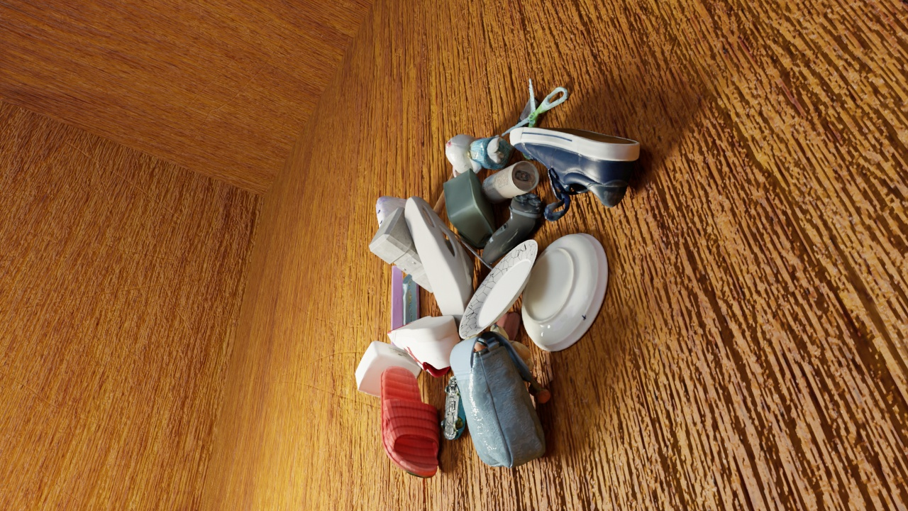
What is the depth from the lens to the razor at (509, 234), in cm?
109.3
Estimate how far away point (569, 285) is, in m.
0.938
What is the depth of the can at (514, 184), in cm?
114.8
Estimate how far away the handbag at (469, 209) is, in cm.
121.1
